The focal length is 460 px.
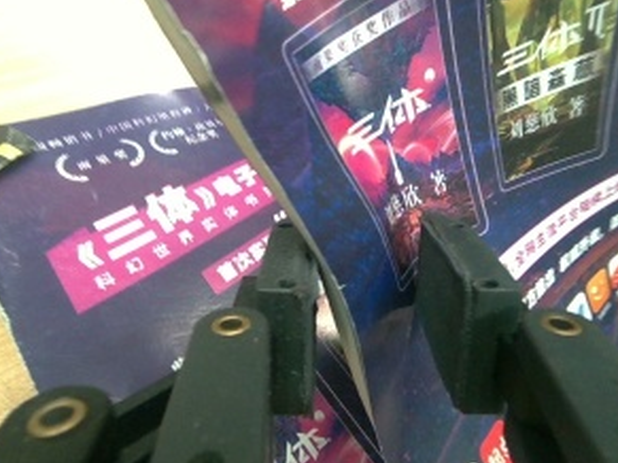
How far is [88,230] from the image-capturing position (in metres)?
0.148

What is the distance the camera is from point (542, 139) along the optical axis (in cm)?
13.1

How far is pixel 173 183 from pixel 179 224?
19 mm

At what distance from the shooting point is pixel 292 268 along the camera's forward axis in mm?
82

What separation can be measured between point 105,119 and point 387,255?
0.134 m

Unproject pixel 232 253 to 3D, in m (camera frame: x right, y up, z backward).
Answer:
(-0.026, -0.008, -0.158)

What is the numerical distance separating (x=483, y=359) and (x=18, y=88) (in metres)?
0.238

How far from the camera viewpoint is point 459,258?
80 mm

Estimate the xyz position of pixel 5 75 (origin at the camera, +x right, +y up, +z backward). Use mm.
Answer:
(-146, 75, -223)

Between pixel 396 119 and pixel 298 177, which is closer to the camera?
pixel 298 177

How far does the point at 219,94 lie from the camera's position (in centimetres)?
8.7

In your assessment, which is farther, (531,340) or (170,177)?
(170,177)

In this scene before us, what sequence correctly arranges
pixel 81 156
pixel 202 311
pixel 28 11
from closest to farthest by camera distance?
1. pixel 202 311
2. pixel 81 156
3. pixel 28 11

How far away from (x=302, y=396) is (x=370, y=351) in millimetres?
28

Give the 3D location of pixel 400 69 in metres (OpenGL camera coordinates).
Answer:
(0.021, 0.038, -0.107)

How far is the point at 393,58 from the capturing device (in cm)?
10.5

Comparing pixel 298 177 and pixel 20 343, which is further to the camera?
pixel 20 343

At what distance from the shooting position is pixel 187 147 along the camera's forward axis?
7.16 inches

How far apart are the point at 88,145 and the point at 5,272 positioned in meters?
0.057

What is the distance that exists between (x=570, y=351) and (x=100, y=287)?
0.123m

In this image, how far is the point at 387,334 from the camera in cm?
9.9

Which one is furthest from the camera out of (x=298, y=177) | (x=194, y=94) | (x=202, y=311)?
(x=194, y=94)

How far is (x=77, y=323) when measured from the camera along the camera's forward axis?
129 millimetres
